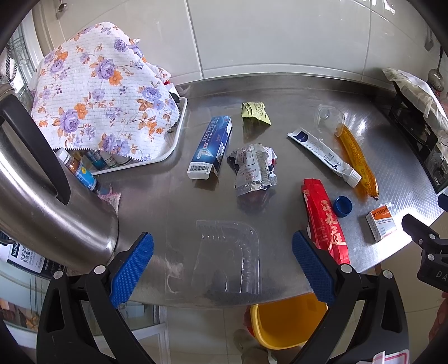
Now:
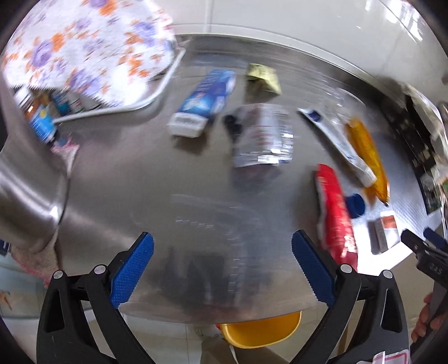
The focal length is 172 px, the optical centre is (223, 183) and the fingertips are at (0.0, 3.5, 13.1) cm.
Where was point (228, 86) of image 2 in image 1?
[227, 129]
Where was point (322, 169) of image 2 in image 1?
[307, 183]
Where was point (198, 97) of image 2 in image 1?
[205, 147]
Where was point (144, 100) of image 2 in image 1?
[165, 153]
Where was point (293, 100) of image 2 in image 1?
[283, 126]
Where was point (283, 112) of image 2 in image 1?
[262, 151]
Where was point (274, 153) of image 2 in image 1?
[259, 182]
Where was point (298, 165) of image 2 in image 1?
[288, 184]
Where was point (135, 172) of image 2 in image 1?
[167, 208]
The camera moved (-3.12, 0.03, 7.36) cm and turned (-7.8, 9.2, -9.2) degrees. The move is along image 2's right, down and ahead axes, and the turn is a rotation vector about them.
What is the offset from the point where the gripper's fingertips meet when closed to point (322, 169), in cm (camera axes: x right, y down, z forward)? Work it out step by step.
In image 1: (307, 183)
Lens distortion: too large to triangulate
Estimated depth ≈ 18.8 cm
Right of the camera ≈ 12.4 cm
Down from the camera ≈ -1.8 cm
From the fingertips = (right, down, depth) - fingertips = (12.4, -1.8, 18.8) - (0.0, 3.5, 13.1) = (12.4, -5.3, 5.7) cm
Between the fingers? no
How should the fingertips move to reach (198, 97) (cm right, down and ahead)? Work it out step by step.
In image 1: (205, 147)
Lens distortion: too large to triangulate
Estimated depth ≈ 20.0 cm
Right of the camera ≈ -3.1 cm
Down from the camera ≈ -11.1 cm
From the fingertips = (right, down, depth) - fingertips = (-3.1, -11.1, 20.0) - (0.0, 3.5, 13.1) = (-3.1, -14.6, 6.9) cm
Between the fingers? no
